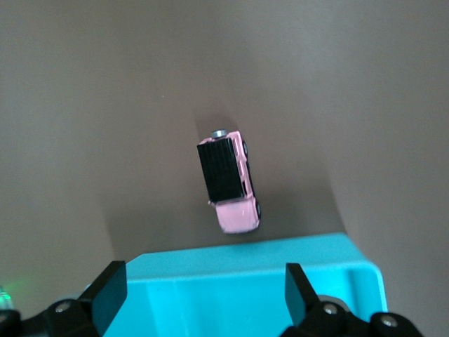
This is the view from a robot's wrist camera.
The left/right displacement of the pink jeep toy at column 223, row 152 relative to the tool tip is 0.4 in to the right.
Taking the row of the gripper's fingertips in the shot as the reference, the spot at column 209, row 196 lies above it.
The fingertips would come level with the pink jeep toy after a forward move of 6.2 in.
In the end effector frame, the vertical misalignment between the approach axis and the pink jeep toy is 2.4 in up.
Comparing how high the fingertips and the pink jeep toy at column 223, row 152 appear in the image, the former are lower.
